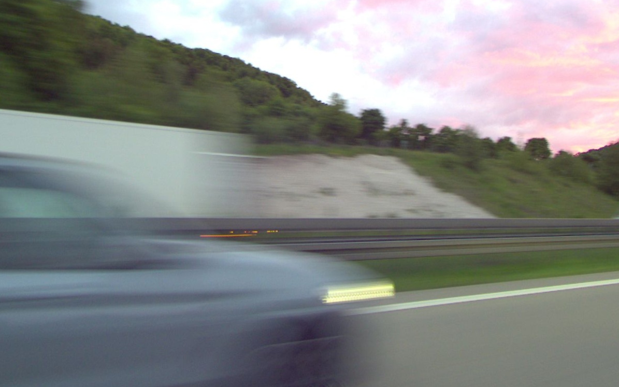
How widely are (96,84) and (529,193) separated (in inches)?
1946

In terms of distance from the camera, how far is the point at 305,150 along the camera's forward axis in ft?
197

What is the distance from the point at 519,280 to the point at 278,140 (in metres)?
57.3

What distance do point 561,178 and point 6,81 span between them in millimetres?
75876

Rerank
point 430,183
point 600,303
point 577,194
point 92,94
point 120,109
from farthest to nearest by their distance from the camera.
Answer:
1. point 577,194
2. point 430,183
3. point 92,94
4. point 120,109
5. point 600,303

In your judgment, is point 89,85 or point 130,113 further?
point 89,85

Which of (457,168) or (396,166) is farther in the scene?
(457,168)

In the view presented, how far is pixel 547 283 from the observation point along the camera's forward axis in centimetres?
1041

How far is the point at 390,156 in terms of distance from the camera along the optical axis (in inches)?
2664

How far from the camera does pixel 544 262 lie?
12.9 m

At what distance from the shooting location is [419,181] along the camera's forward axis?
198ft

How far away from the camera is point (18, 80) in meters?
35.3

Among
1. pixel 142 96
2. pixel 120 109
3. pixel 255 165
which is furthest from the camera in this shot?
pixel 142 96

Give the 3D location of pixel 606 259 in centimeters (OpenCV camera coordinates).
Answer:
(761, 164, 1391)

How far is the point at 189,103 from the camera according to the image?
53.0 meters

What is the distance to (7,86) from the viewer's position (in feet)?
117

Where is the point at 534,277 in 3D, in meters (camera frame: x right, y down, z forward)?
(4.66, 1.70, 11.11)

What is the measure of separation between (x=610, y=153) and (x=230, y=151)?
81682mm

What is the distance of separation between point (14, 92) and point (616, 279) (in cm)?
3785

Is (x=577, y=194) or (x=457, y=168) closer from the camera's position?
(x=457, y=168)

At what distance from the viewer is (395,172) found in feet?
203

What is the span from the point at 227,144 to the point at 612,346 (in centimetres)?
1320

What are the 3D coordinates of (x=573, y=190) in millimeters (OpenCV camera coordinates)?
(37557, -352, 77077)
